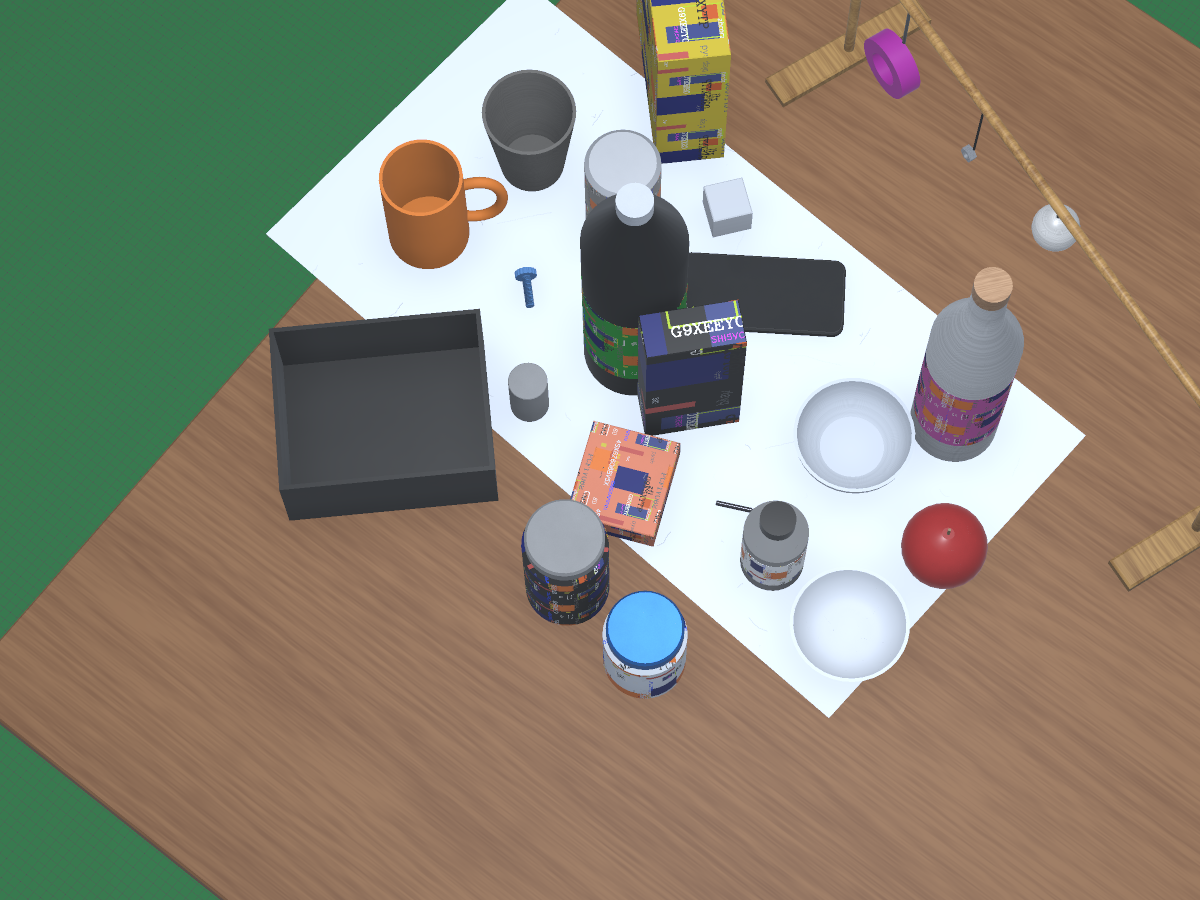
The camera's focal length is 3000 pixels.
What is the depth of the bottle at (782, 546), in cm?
248.4
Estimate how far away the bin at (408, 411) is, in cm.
263.7
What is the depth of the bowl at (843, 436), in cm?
257.9
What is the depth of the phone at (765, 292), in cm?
280.0
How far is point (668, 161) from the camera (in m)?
2.681
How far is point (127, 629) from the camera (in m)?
2.542
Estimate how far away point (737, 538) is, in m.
2.564
